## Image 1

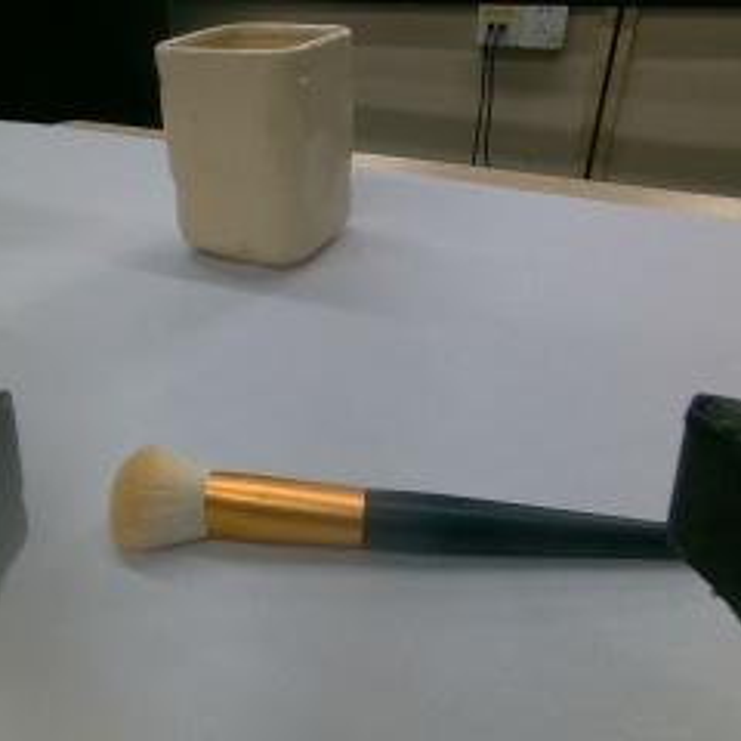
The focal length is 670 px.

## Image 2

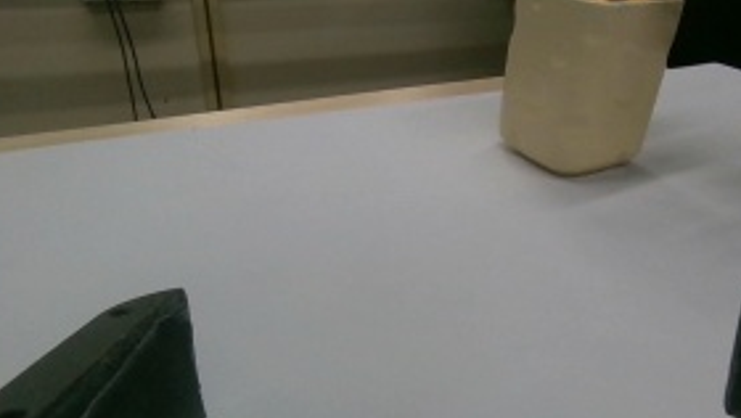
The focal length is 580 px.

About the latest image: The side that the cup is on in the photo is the right.
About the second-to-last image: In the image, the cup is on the left.
